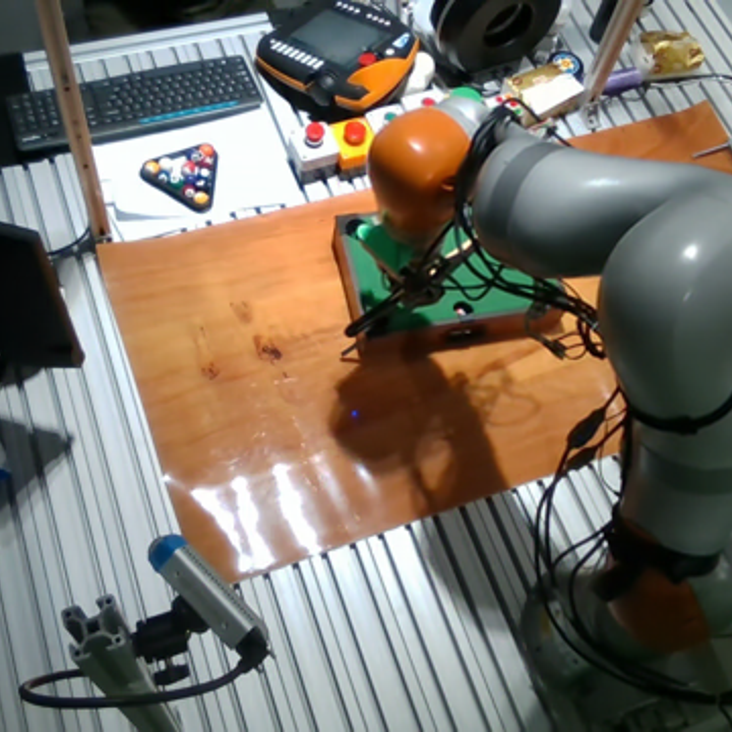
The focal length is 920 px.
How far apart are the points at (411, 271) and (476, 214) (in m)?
0.335
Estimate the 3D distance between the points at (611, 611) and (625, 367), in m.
0.317
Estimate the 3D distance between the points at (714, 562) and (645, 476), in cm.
10.7
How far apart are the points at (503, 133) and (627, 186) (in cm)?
21.5
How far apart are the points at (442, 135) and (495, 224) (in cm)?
15.7
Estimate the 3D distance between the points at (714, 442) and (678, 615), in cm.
20.7
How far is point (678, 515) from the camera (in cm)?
90.0
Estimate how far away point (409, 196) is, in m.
1.038
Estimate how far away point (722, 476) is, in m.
0.864
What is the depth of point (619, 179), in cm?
86.8
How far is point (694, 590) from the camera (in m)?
0.923
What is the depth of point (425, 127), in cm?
102.9
